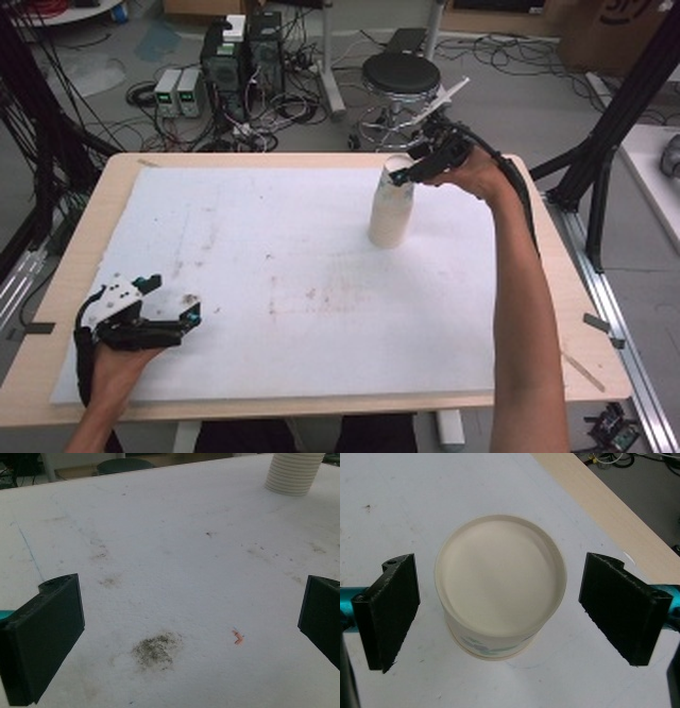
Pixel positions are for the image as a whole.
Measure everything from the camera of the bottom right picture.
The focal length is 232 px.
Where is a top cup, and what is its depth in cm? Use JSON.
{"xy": [500, 582], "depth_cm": 9.5}
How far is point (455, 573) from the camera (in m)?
0.097
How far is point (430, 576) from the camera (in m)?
0.287
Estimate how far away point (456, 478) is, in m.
0.336
